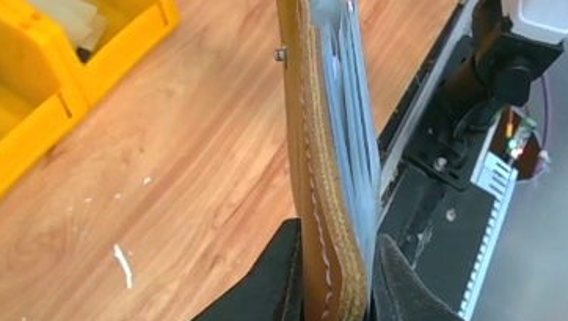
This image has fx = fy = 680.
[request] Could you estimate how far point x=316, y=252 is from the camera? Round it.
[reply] About 4 in.
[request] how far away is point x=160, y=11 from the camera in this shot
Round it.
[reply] About 22 in.
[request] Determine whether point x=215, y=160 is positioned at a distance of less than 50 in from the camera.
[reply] Yes.
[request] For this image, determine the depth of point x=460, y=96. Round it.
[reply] About 26 in.
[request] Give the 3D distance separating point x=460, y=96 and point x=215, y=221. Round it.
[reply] About 11 in.
